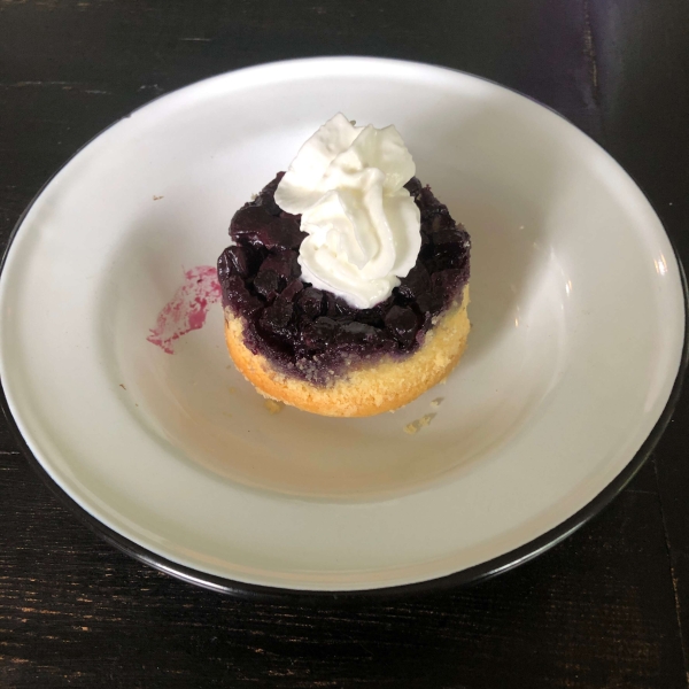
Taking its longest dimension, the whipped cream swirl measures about 6 cm.
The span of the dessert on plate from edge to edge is 8 cm.
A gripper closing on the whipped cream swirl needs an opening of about 4 cm.
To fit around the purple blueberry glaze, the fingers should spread 8 cm.
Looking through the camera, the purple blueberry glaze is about 27 cm away.
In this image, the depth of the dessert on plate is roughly 27 cm.
